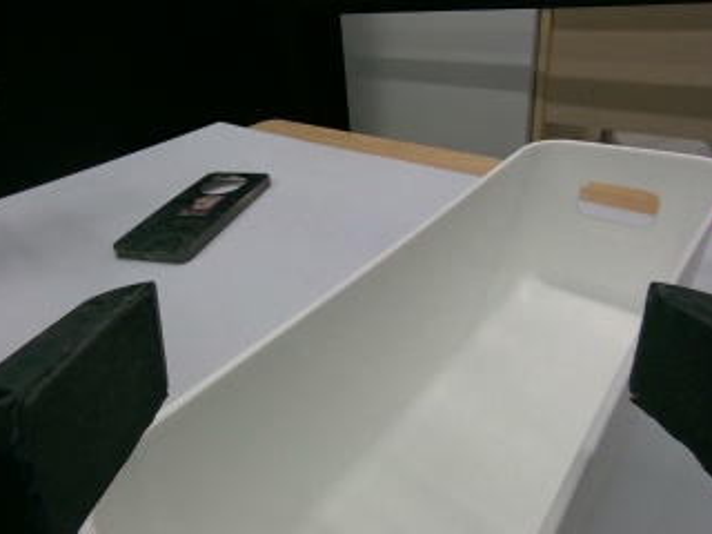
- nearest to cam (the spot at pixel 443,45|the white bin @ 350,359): white bin @ 350,359
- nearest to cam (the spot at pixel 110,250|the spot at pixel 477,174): spot at pixel 110,250
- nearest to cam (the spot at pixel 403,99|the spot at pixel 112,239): spot at pixel 112,239
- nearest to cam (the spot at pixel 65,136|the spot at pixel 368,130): spot at pixel 65,136
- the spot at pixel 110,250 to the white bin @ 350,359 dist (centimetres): 32.3
